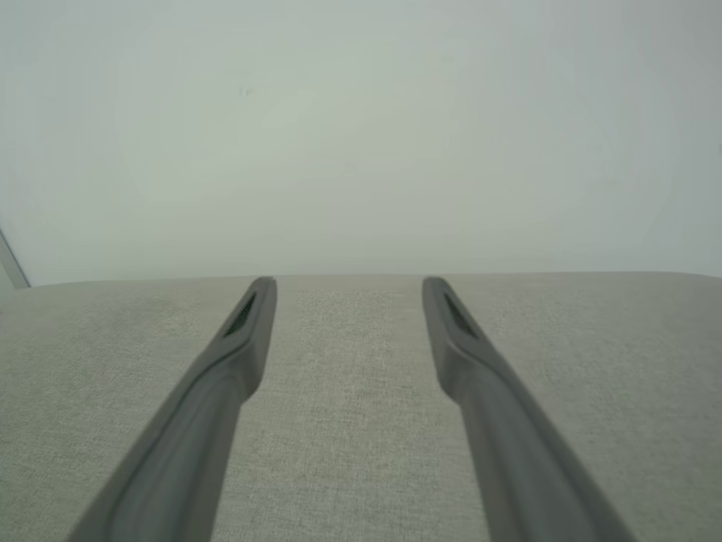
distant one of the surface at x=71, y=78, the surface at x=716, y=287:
the surface at x=71, y=78
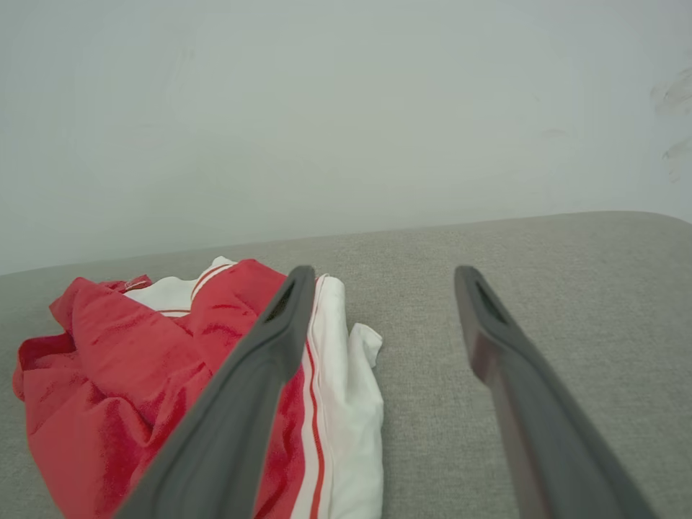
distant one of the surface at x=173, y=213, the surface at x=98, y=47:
the surface at x=173, y=213
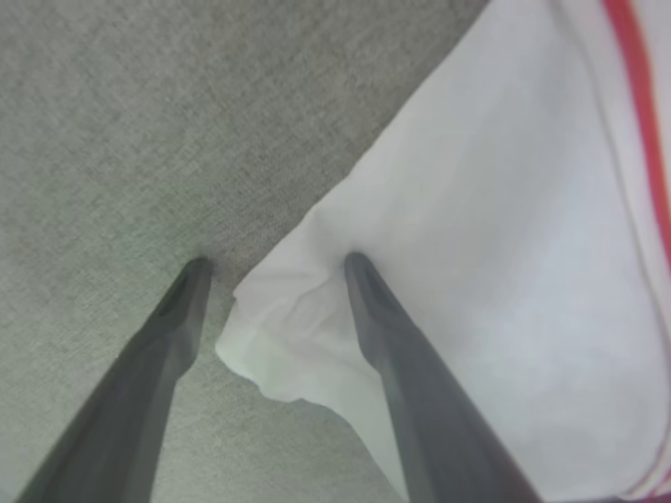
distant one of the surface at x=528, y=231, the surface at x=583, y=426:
the surface at x=583, y=426
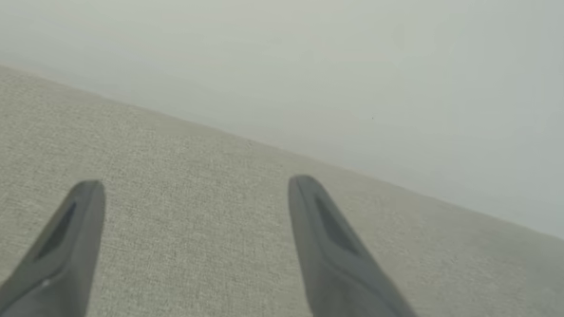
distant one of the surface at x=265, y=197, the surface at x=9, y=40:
the surface at x=9, y=40
